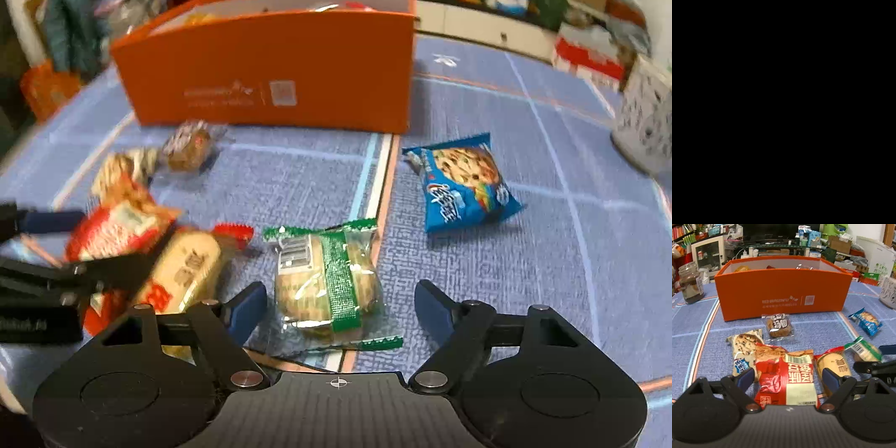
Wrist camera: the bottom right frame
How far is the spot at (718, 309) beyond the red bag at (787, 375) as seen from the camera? Close to 15.3 cm.
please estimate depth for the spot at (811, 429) About 4.4 cm from the camera.
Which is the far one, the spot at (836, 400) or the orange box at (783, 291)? It's the orange box at (783, 291).
